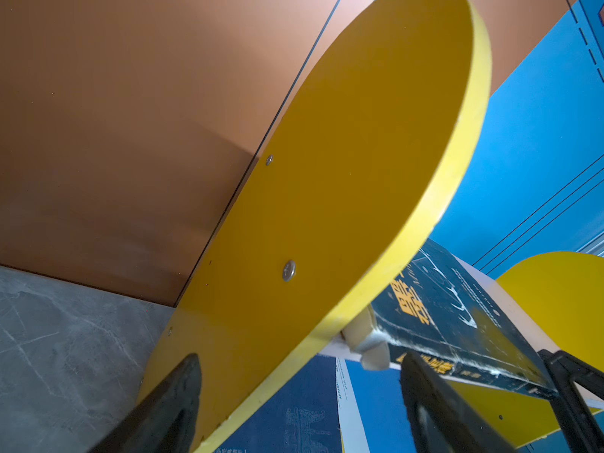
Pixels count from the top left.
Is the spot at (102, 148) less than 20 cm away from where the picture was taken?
No
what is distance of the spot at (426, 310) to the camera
14.1 cm
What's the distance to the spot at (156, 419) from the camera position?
6.4 cm
